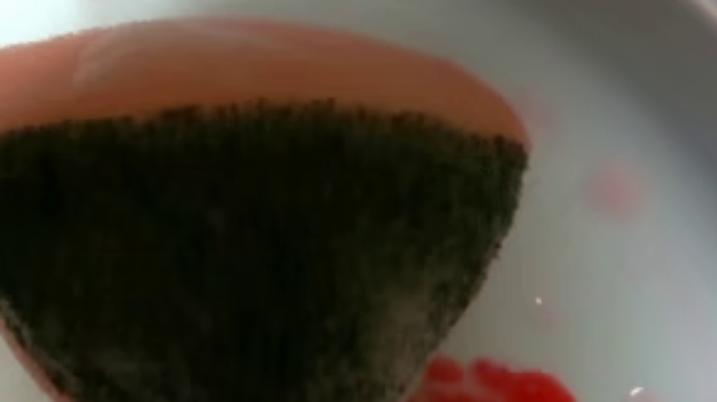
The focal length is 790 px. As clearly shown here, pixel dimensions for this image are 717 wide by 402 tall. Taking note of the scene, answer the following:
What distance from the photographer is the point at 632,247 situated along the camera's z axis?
4.14 inches

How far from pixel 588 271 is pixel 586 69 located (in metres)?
0.025

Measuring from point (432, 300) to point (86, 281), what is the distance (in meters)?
0.035

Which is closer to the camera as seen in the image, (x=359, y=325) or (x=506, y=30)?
(x=359, y=325)

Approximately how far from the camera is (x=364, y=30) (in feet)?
0.327

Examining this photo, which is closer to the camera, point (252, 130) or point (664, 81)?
point (252, 130)

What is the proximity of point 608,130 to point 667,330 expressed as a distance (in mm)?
26

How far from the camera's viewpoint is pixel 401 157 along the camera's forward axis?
7.6 centimetres

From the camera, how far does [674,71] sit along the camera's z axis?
9.7 centimetres

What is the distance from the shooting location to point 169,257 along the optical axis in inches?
2.77

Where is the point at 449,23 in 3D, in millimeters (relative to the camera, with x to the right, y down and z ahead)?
(10, -21, 100)

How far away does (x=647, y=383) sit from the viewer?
0.107 m

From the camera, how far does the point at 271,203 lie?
0.235ft

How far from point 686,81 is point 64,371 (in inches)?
2.95

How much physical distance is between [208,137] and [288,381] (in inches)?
0.94

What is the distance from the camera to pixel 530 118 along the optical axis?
102mm

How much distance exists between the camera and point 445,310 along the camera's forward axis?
8.5cm

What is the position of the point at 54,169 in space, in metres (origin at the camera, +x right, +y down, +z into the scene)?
(-0.028, -0.003, 0.069)

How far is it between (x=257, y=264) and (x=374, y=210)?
0.040 feet

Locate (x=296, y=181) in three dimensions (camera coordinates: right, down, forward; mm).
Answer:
(-6, -2, 72)

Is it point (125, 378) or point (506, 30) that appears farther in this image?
point (506, 30)
